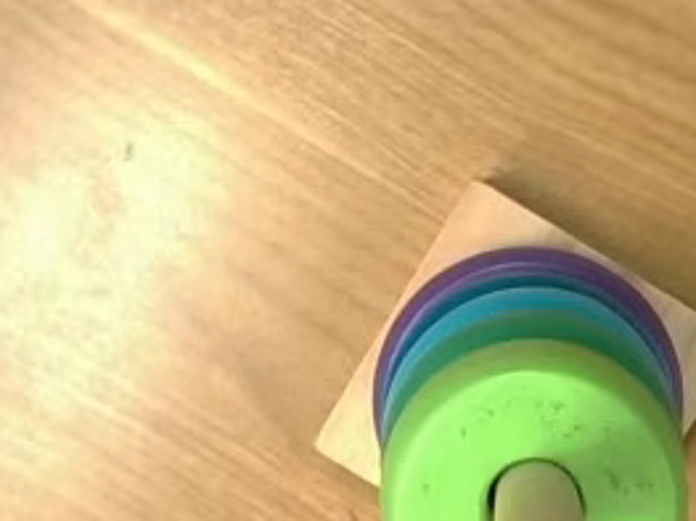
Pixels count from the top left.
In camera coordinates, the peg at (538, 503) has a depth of 15.8 centimeters.
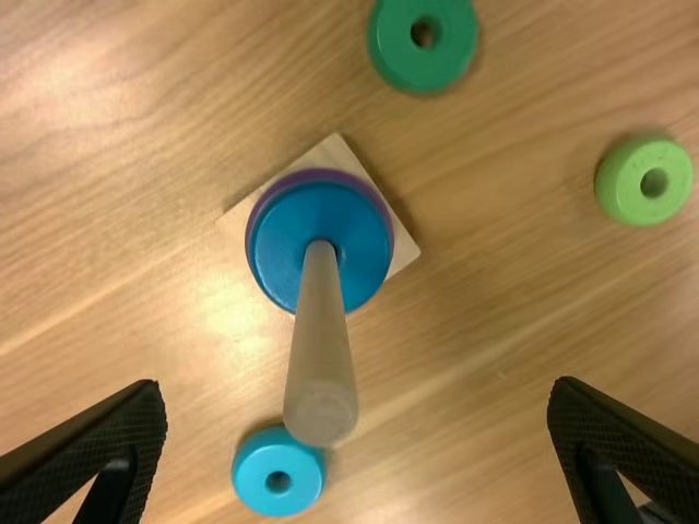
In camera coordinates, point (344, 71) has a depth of 23.5 centimeters.
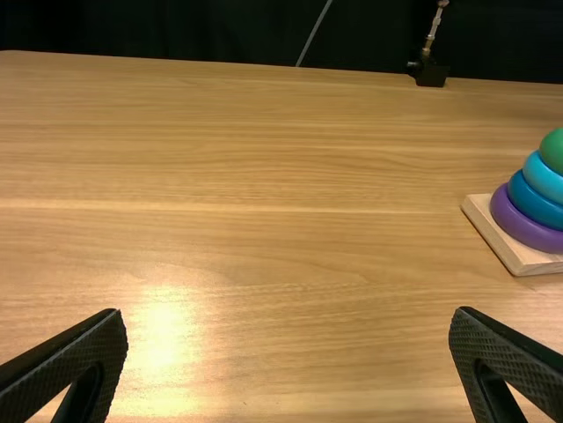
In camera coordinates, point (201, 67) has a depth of 54.5 centimeters.
